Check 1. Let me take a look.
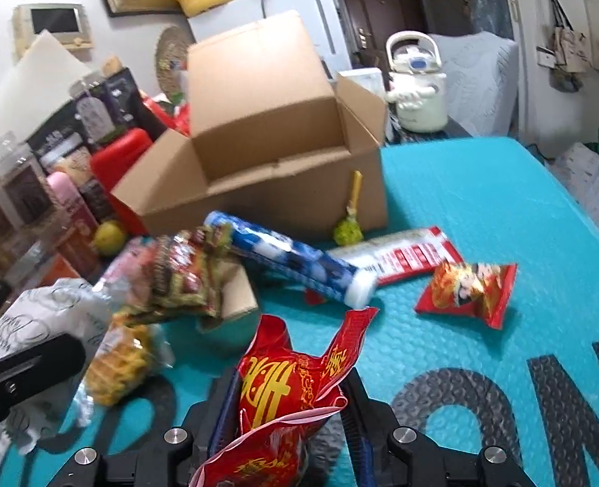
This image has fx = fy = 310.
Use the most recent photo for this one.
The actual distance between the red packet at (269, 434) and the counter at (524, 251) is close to 26 cm.
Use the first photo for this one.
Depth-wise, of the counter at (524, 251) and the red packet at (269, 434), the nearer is the red packet.
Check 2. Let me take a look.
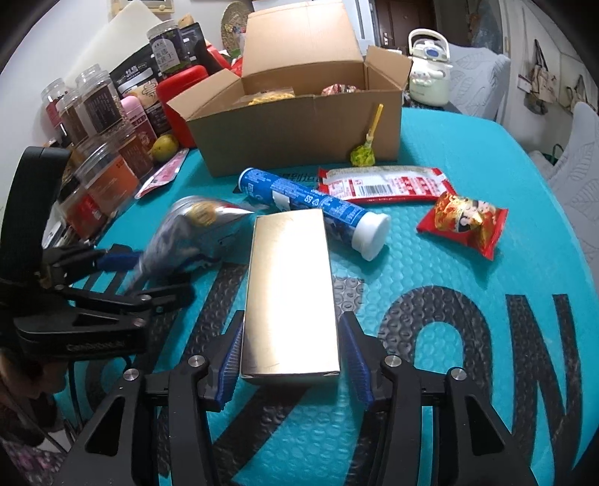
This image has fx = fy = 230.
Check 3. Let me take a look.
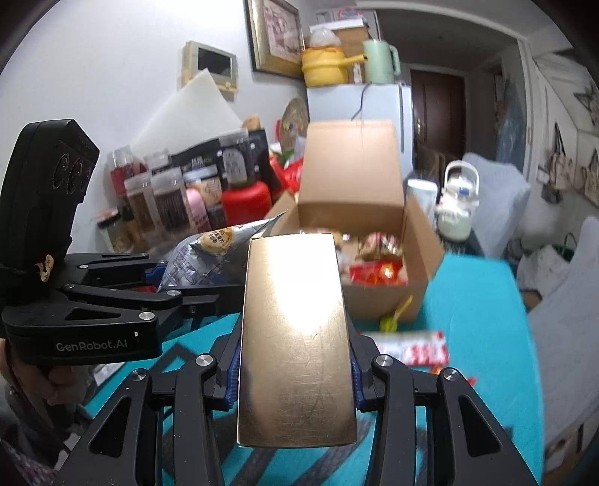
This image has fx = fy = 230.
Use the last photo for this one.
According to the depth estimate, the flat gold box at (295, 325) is 9 cm from the camera.
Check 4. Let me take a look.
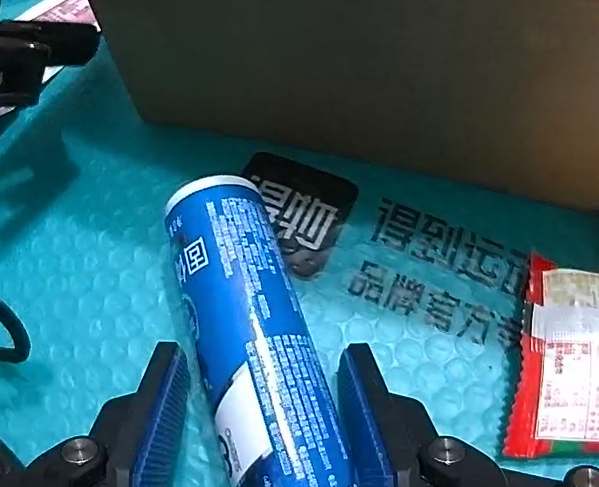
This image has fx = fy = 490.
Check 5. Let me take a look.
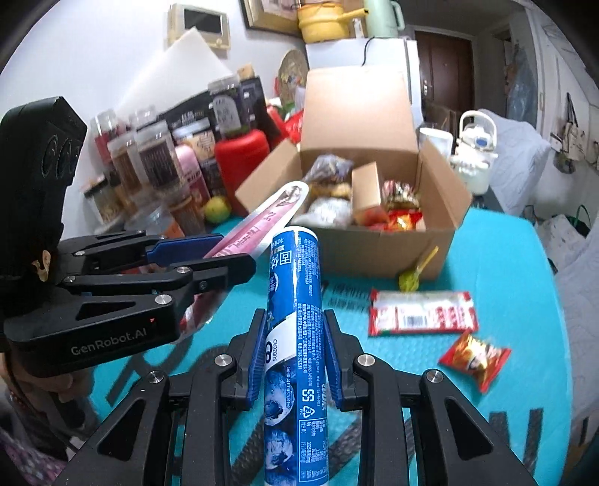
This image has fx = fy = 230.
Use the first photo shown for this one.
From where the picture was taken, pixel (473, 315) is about 18 cm away.
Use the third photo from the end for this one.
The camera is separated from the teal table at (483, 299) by 30 cm.
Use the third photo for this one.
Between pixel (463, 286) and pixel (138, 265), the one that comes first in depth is pixel (138, 265).
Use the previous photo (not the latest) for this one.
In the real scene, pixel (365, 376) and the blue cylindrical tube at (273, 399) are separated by 2 cm, point to point.
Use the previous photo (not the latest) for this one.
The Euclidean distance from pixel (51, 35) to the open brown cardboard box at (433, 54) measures 12 cm.
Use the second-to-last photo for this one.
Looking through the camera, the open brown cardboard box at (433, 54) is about 11 cm away.
